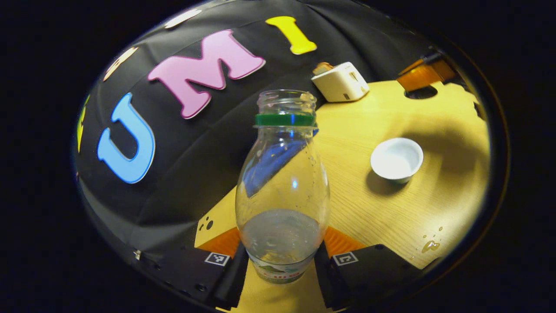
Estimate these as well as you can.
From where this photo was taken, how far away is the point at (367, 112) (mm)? About 367 mm.
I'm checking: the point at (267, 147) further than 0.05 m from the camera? Yes.
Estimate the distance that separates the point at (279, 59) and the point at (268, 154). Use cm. About 56.9 cm.
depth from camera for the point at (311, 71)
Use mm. About 509 mm.
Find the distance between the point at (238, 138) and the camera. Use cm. About 49.7 cm.
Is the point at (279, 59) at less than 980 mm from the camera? Yes.
